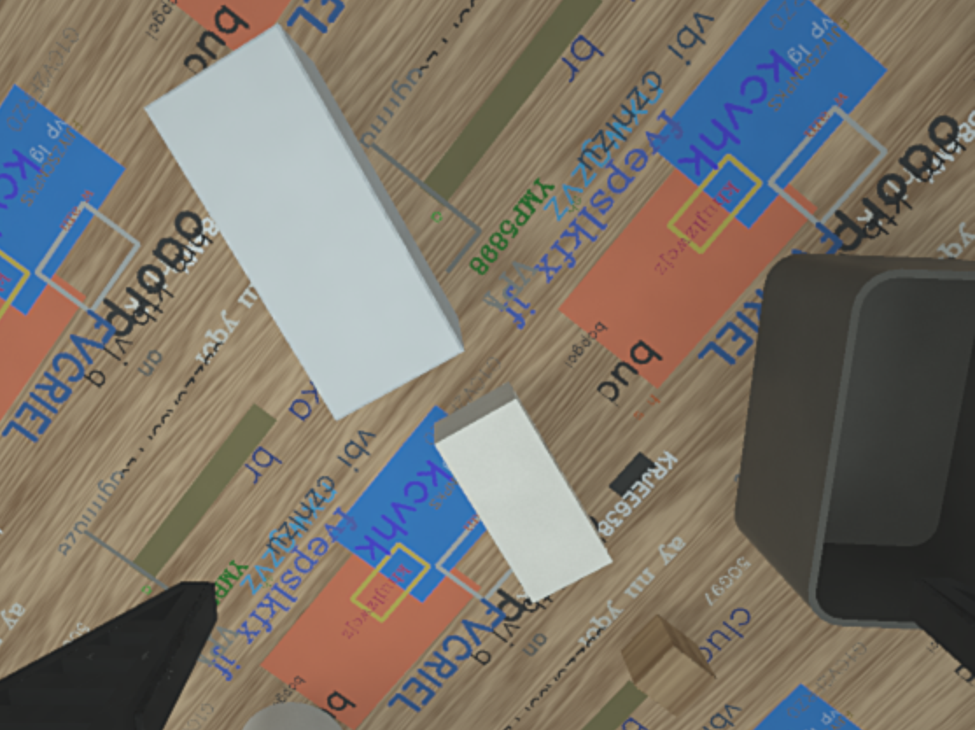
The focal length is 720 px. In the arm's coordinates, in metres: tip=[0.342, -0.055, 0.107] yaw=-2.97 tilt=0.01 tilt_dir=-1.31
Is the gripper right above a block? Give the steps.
Block: pixel (520, 492)
Where the gripper would land: (491, 381)
Error right in the picture ≈ 0.008 m
Error up in the picture ≈ -0.031 m
Picture right, in the arm's axes = (cos(yaw), sin(yaw)) = (cos(-2.97), sin(-2.97)) = (-0.985, -0.171)
Picture up, in the arm's axes = (-sin(yaw), cos(yaw)) = (0.171, -0.985)
Move = error right · picture right + error up · picture up = 0.008 · (-0.985, -0.171) + (-0.031) · (0.171, -0.985) = (-0.013, 0.029) m
New position = tip + move = (0.342, -0.055) + (-0.013, 0.029) = (0.329, -0.026) m
Length of the move = √((-0.013)² + 0.029²) = 0.032 m
Lined up (within 0.02 m)? 0.032 ≥ 0.02, so no
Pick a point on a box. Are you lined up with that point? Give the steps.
Box: pixel (308, 221)
Where the gripper would land: (491, 381)
Error right in the picture ≈ -0.051 m
Error up in the picture ≈ 0.058 m
Picture right, in the arm's axes = (cos(yaw), sin(yaw)) = (cos(-2.97), sin(-2.97)) = (-0.985, -0.171)
Picture up, in the arm's axes = (-sin(yaw), cos(yaw)) = (0.171, -0.985)
Move = error right · picture right + error up · picture up = -0.051 · (-0.985, -0.171) + 0.058 · (0.171, -0.985) = (0.060, -0.048) m
New position = tip + move = (0.342, -0.055) + (0.060, -0.048) = (0.402, -0.103) m
Length of the move = √(0.060² + (-0.048)²) = 0.077 m
Lined up (within 0.02 m)? 0.077 ≥ 0.02, so no
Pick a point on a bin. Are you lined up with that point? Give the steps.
Bin: pixel (884, 435)
Where the gripper would land: (491, 381)
Error right in the picture ≈ 0.133 m
Error up in the picture ≈ -0.019 m
Picture right, in the arm's axes = (cos(yaw), sin(yaw)) = (cos(-2.97), sin(-2.97)) = (-0.985, -0.171)
Picture up, in the arm's axes = (-sin(yaw), cos(yaw)) = (0.171, -0.985)
Move = error right · picture right + error up · picture up = 0.133 · (-0.985, -0.171) + (-0.019) · (0.171, -0.985) = (-0.134, -0.004) m
New position = tip + move = (0.342, -0.055) + (-0.134, -0.004) = (0.208, -0.059) m
Length of the move = √((-0.134)² + (-0.004)²) = 0.134 m
Lined up (within 0.02 m)? 0.134 ≥ 0.02, so no
